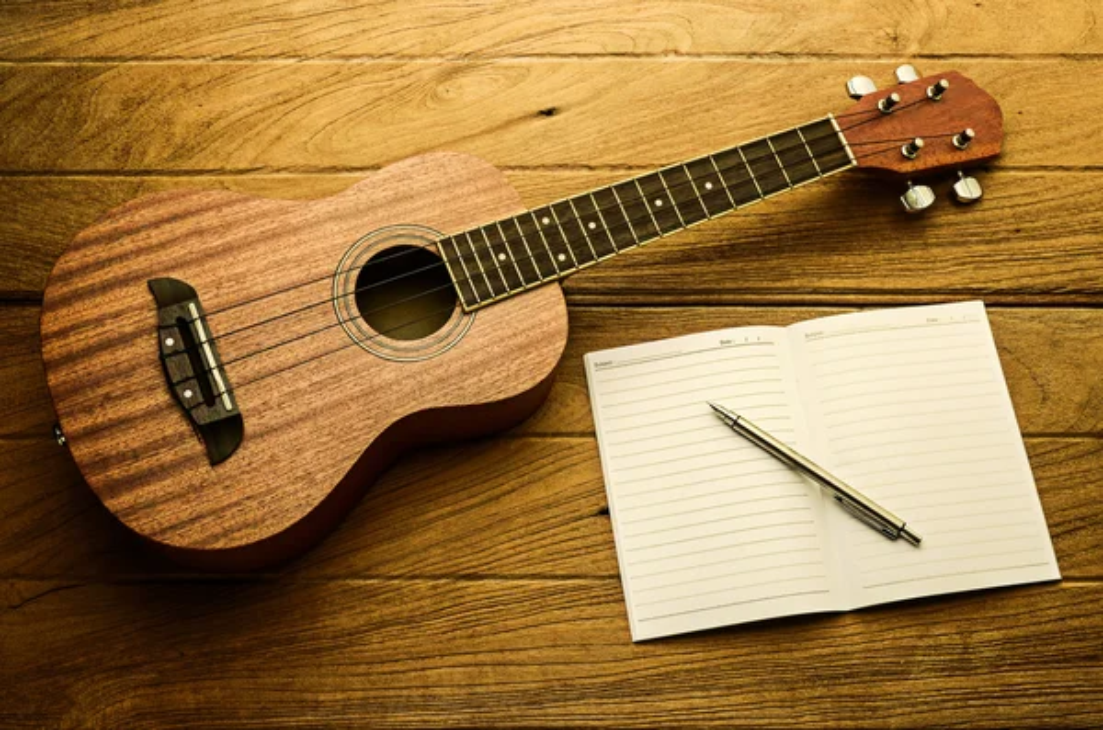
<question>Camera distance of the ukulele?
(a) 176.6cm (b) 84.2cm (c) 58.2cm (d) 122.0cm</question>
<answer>(b)</answer>
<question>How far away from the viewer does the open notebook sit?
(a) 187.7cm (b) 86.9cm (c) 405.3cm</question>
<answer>(b)</answer>
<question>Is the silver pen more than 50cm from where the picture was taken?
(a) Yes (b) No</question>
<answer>(a)</answer>
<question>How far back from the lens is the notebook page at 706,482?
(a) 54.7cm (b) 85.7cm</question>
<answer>(b)</answer>
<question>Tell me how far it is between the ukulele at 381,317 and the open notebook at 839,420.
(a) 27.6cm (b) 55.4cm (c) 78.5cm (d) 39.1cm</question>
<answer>(a)</answer>
